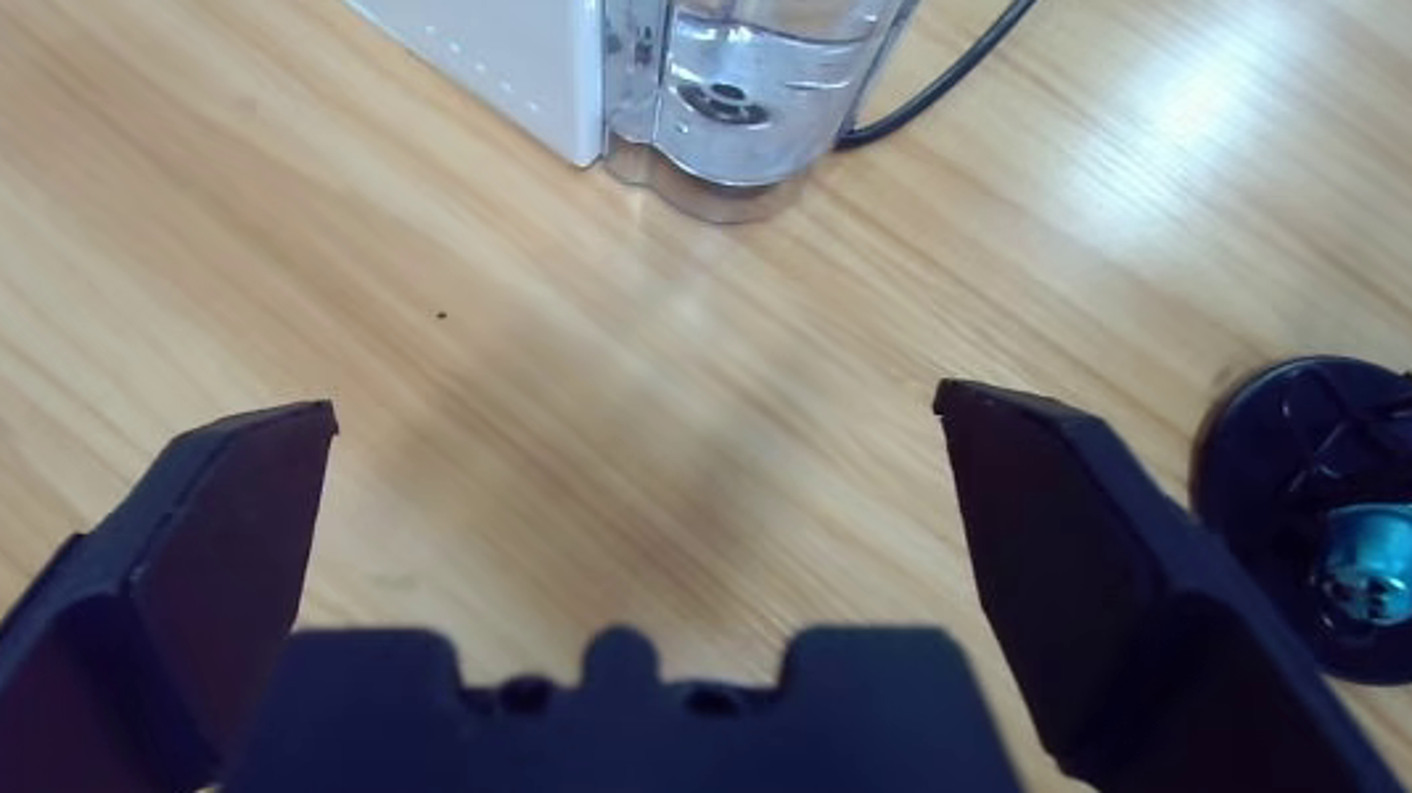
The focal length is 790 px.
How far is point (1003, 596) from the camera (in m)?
0.100
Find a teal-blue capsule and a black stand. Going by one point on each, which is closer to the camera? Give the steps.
Teal-blue capsule: at (1368, 556), depth ~ 22.4 cm
Black stand: at (1323, 500), depth ~ 24.6 cm
Compare the depths: 22.4 < 24.6
Answer: teal-blue capsule
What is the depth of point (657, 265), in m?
0.278
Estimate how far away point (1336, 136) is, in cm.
29.9
